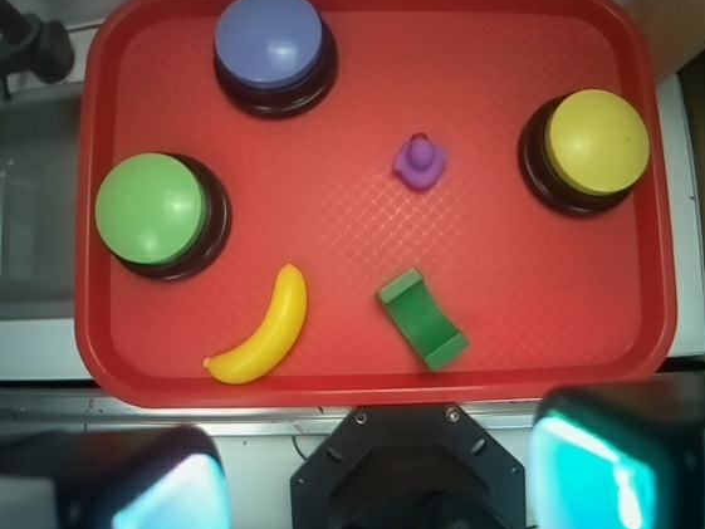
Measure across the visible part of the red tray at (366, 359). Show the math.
Physical size ≈ 40.4 cm
Edges: (78, 201), (666, 201)
Size in the image = 666 - 78 = 588 px
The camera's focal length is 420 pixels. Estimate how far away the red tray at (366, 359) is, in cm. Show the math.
Distance = focal length * physical size / size in the image = 420 * 40.4 / 588 = 28.9 cm
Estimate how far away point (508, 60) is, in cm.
29.8
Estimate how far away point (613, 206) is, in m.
0.289
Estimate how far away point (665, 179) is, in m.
0.280
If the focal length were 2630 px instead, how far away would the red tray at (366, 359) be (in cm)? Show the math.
Distance = focal length * physical size / size in the image = 2630 * 40.4 / 588 = 180.7 cm
